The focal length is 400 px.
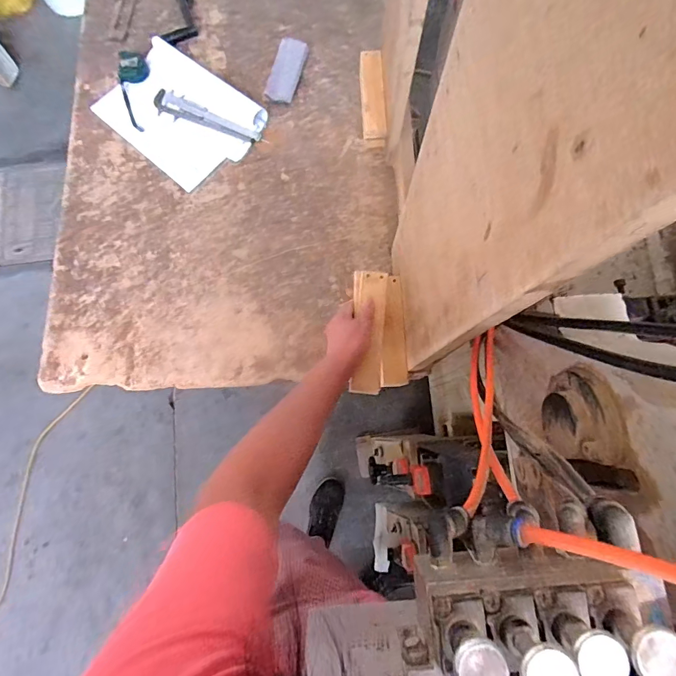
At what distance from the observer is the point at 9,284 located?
5.164 feet

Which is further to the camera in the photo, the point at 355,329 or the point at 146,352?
the point at 146,352

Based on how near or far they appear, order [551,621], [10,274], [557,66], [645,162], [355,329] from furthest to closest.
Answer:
[10,274]
[355,329]
[557,66]
[551,621]
[645,162]

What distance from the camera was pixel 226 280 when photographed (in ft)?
2.54

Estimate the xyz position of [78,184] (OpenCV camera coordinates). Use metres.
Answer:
(-0.536, -0.318, 0.821)

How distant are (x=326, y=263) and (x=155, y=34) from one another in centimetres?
63.2

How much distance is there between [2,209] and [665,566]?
2170 mm

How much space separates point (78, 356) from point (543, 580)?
816 mm

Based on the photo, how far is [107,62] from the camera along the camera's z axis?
0.87m

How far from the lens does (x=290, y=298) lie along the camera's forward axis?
0.76 m

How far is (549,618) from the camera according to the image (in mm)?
161

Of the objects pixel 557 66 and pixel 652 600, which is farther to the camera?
pixel 557 66

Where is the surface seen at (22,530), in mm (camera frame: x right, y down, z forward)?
(-989, 603, 1244)

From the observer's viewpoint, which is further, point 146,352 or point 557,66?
point 146,352

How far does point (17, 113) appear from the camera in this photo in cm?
168.6

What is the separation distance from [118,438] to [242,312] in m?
0.92

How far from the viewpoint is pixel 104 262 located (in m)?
0.78

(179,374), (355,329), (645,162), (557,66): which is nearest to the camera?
(645,162)

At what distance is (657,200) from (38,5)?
2.53 meters

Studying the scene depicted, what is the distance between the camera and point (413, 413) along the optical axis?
1297 mm

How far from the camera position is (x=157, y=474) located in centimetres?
133.8

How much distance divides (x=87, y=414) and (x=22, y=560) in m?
0.46

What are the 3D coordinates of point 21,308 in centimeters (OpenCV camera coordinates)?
(-122.1, -11.3, 153.3)
